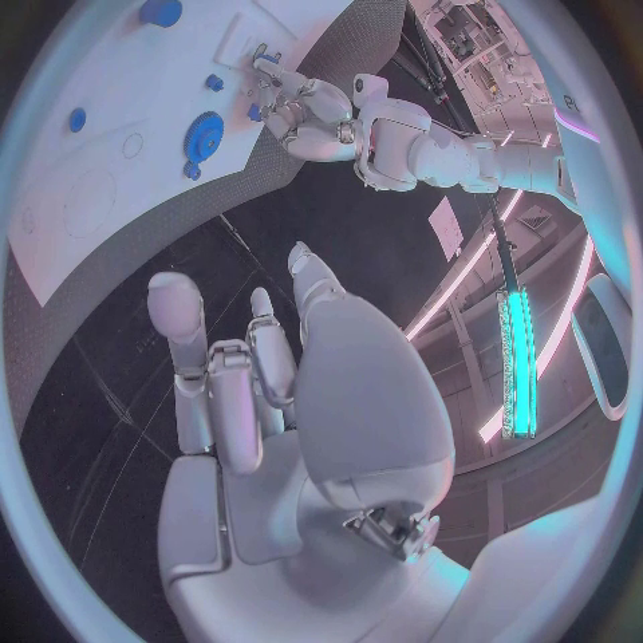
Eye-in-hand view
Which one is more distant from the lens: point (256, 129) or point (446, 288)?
Point (446, 288) sits farther back.
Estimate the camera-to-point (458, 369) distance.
Maybe 2.13 m.
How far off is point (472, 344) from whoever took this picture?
Close to 1.83 m.
